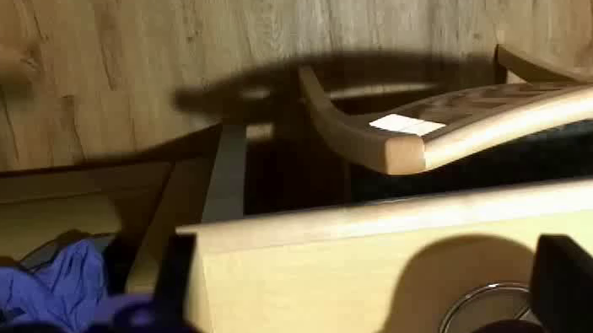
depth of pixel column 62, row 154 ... 142.4 cm
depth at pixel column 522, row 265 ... 67.7 cm
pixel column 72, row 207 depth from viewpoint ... 100.7 cm
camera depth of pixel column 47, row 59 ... 136.6 cm
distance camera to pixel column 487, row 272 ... 67.6 cm
